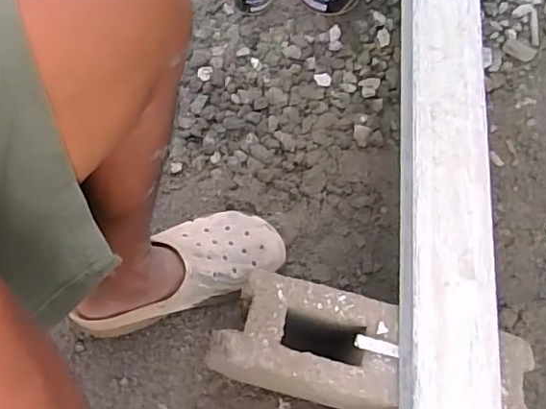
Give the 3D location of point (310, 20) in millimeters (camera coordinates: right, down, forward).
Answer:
(59, -290, 900)

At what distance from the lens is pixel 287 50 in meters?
0.886

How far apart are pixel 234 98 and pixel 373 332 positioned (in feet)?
1.379

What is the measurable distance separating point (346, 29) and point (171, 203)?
399 mm

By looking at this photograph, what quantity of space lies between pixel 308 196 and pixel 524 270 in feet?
1.007

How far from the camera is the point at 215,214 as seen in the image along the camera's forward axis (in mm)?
767

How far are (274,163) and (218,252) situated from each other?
0.179 meters

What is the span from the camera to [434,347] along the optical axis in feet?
1.737

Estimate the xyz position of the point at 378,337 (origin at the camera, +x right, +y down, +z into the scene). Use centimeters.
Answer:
(10.0, 12.8, 56.8)

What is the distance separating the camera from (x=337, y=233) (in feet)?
2.670

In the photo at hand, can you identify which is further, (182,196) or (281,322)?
(182,196)

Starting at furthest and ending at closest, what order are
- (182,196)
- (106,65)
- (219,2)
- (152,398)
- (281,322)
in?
(219,2) → (182,196) → (152,398) → (281,322) → (106,65)

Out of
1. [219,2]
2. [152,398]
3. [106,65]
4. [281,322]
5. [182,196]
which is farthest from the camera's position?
[219,2]

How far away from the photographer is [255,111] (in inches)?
33.40

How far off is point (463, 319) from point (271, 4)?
586 mm

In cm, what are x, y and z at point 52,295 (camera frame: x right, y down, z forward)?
(-17.3, 7.1, 43.5)

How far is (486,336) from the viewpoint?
0.543 meters

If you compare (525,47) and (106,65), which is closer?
(106,65)

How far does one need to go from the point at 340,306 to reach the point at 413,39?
1.002 feet

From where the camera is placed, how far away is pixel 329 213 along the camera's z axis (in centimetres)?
82.1

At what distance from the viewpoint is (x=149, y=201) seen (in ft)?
1.746

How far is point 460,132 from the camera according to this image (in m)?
0.614

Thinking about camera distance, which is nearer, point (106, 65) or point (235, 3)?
point (106, 65)
